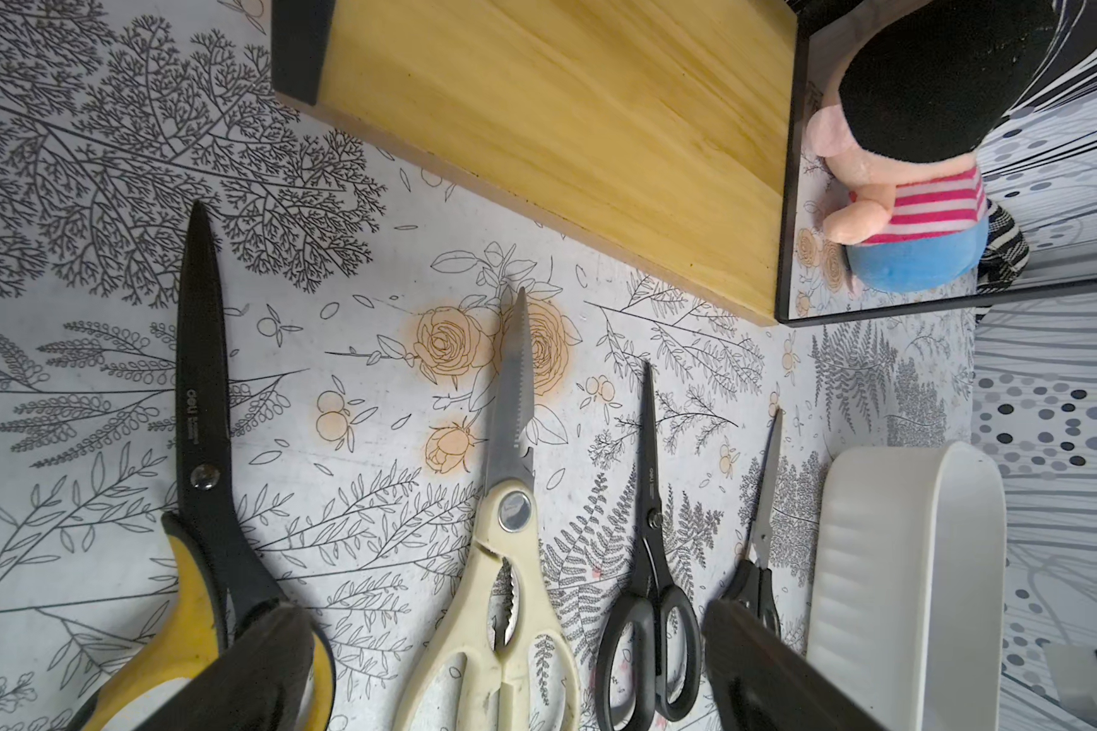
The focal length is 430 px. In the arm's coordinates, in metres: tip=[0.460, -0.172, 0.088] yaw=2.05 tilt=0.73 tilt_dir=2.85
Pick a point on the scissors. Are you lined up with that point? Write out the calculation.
Scissors: at (219, 566)
Where the gripper would land if it went straight down: (393, 533)
Error right in the image ~ -0.053 m
Error up in the image ~ 0.002 m
Image right, in the arm's axes = (cos(yaw), sin(yaw)) = (cos(2.05), sin(2.05)) = (-0.461, 0.887)
Image up, in the arm's axes = (-sin(yaw), cos(yaw)) = (-0.887, -0.461)
Move = error right * image right + error up * image up = -0.053 * (-0.461, 0.887) + 0.002 * (-0.887, -0.461) = (0.023, -0.048) m
Target = tip + move = (0.460, -0.172) + (0.023, -0.048) = (0.483, -0.220) m
Distance to move = sqrt(0.023**2 + (-0.048)**2) = 0.053 m
Lined up (within 0.02 m)? 0.053 >= 0.02, so no
